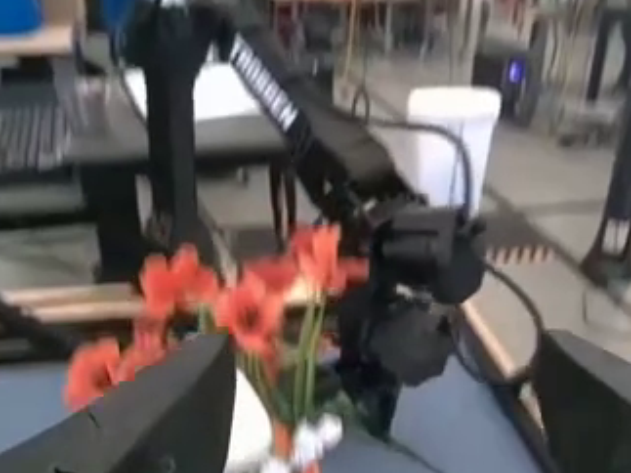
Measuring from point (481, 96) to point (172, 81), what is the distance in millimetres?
2870

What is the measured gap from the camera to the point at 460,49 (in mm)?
5114

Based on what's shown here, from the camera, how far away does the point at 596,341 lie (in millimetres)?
2282

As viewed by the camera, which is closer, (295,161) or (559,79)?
(295,161)

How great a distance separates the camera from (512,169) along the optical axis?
13.310ft

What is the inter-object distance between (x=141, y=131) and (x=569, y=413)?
1125 millimetres

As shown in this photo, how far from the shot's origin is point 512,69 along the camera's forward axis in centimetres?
487.0

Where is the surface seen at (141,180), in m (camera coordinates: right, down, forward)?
(-0.287, -0.092, 1.053)

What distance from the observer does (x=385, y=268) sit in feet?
1.70

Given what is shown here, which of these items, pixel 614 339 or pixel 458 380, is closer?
pixel 458 380

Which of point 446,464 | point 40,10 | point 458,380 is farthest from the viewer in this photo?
point 40,10

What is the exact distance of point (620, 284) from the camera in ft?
8.82

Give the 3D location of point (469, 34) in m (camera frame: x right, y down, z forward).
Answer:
(1.237, -1.614, 5.049)

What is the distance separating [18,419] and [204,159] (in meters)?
0.56

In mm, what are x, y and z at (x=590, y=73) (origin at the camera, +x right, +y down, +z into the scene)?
(2033, -1201, 4618)

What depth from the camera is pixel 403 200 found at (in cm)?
53.0

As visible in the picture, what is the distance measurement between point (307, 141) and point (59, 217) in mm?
679

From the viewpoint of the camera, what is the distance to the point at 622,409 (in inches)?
3.06

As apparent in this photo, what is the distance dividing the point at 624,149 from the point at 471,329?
216.8cm

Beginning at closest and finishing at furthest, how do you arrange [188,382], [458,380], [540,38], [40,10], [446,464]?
[188,382] → [446,464] → [458,380] → [40,10] → [540,38]

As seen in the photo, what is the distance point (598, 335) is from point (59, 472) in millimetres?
2532

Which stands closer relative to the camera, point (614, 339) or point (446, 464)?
point (446, 464)

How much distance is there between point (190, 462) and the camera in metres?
0.08
